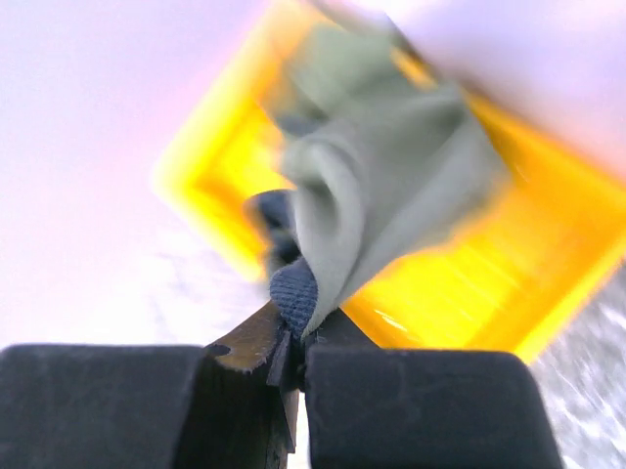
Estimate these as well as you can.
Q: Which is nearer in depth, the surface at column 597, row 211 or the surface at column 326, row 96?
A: the surface at column 597, row 211
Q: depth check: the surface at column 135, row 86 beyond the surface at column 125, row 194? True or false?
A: false
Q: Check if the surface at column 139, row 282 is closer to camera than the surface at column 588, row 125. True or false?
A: false
